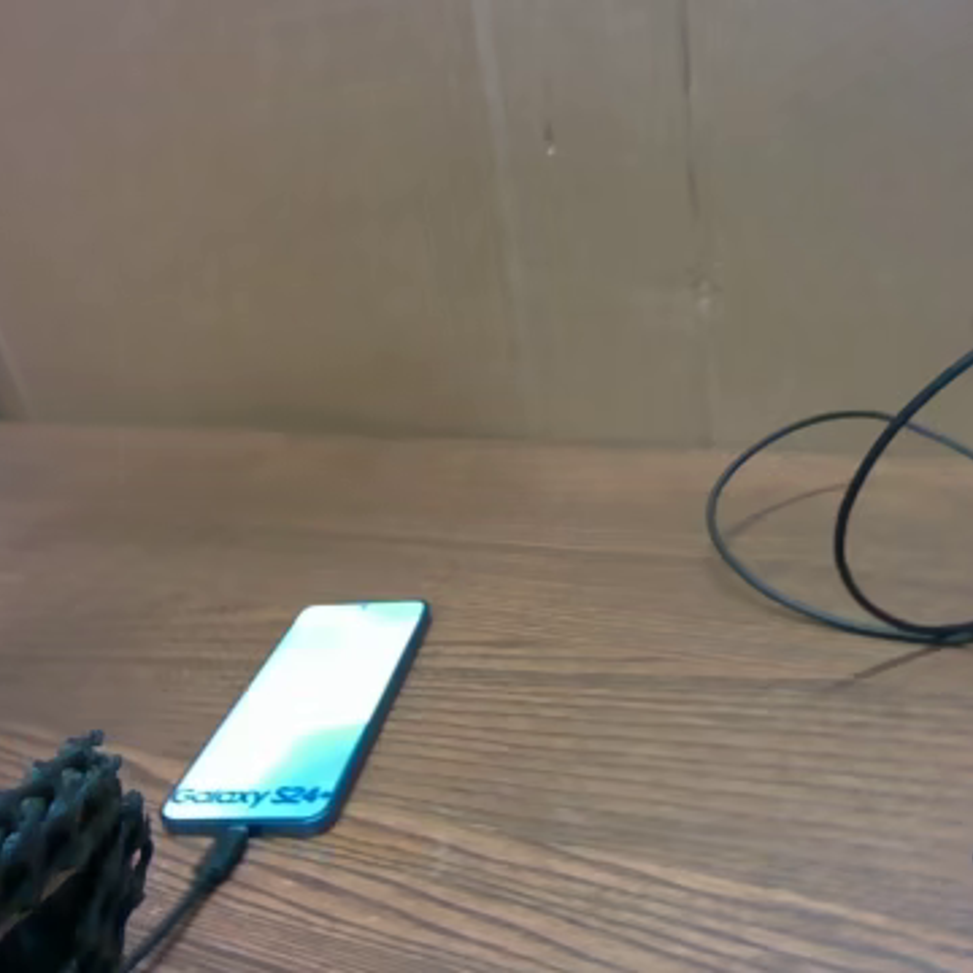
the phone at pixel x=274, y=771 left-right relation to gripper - left
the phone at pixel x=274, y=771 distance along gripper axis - 213 millimeters
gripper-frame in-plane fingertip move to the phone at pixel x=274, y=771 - 134 millimeters to the left, then 193 millimeters down
